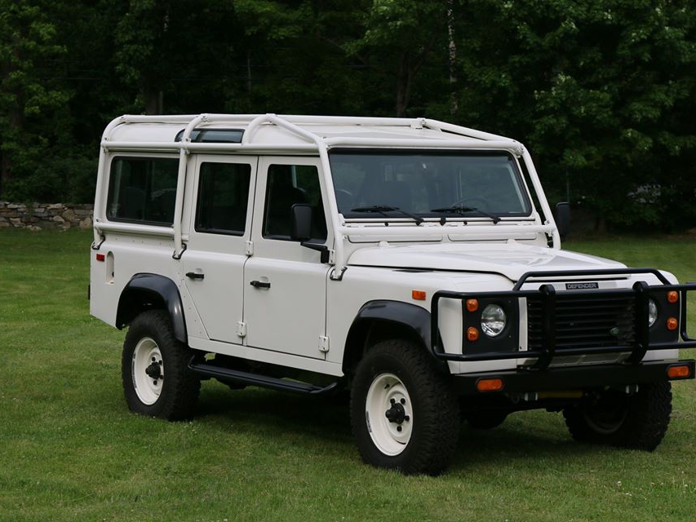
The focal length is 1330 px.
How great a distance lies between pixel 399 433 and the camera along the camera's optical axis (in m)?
8.41

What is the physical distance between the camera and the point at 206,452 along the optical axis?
903 cm

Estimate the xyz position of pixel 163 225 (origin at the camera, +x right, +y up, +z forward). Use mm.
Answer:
(-1473, 284, 10659)

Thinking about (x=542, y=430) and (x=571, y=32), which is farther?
(x=571, y=32)

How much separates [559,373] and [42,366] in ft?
22.5

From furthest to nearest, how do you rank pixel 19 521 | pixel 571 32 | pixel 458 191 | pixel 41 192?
pixel 41 192 > pixel 571 32 > pixel 458 191 > pixel 19 521

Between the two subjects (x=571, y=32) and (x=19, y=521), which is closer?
(x=19, y=521)

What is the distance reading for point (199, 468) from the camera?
27.8ft

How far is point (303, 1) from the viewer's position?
4368 cm

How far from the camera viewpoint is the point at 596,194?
40132 millimetres

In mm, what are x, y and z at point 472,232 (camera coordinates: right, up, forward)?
(872, 204, 9357)

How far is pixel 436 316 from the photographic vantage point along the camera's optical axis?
25.6ft

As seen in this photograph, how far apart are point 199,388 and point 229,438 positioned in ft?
2.78

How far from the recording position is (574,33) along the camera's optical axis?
3590cm

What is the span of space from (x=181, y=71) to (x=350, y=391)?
36.0 m

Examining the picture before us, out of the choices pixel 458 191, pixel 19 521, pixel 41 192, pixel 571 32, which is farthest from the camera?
pixel 41 192

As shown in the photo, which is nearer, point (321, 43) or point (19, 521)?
point (19, 521)

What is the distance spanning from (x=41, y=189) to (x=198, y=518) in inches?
1415

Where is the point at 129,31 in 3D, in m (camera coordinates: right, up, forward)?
(-6.81, 7.15, 41.55)

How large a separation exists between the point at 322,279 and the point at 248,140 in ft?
4.82

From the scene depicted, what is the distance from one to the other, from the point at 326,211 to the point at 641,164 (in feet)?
106

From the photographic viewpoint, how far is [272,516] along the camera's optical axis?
7.18 m

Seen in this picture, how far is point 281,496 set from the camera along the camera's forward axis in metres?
7.64
